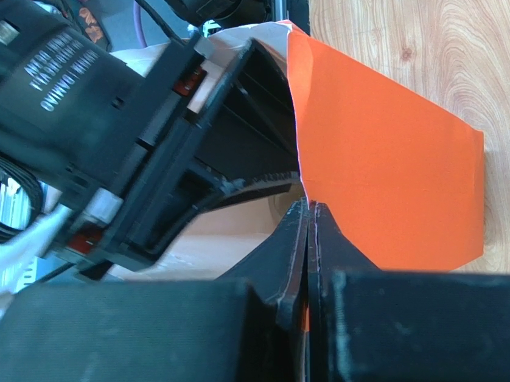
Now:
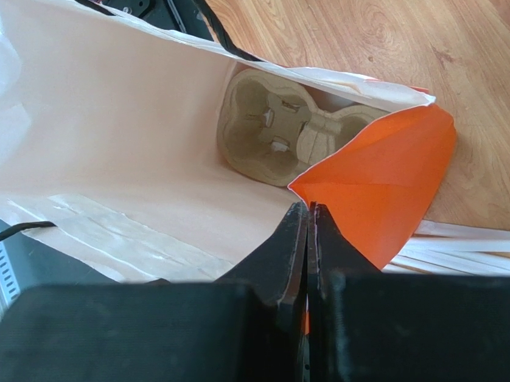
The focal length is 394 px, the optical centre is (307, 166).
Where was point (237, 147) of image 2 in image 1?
hidden
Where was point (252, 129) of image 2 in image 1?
hidden
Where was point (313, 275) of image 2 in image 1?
on the gripper
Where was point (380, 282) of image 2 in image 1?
on the gripper
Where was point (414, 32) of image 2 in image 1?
out of view
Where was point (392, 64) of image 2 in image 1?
[479, 261]
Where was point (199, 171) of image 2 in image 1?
hidden
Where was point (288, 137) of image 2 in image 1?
hidden
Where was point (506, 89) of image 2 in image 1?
out of view
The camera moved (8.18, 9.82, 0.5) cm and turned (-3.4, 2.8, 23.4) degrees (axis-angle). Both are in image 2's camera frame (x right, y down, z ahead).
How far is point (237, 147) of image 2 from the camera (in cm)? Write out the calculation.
Same point in image 1: hidden, so can't triangulate
Depth ≈ 41.6 cm
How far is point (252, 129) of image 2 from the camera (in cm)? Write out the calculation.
Same point in image 1: hidden, so can't triangulate
Depth ≈ 41.1 cm
